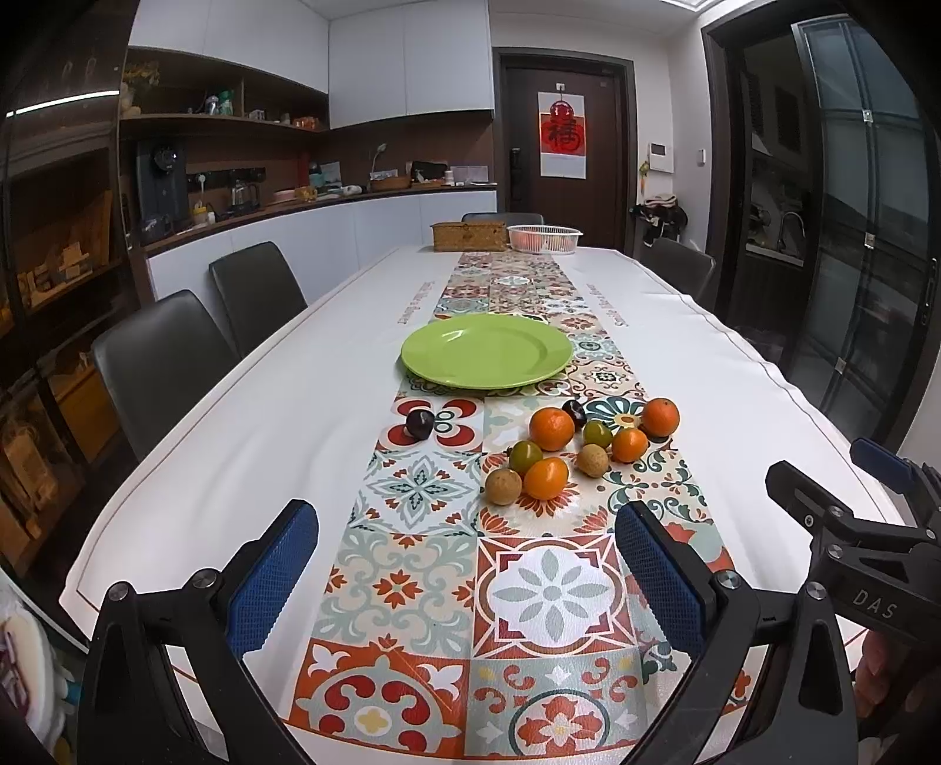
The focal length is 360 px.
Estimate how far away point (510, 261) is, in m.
1.00
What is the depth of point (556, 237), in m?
1.10
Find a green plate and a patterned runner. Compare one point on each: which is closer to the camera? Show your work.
Green plate: pixel (478, 352), depth ≈ 47.9 cm
Patterned runner: pixel (471, 631), depth ≈ 18.3 cm
Comparison: 18.3 < 47.9
Closer: patterned runner
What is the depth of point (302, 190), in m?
1.82
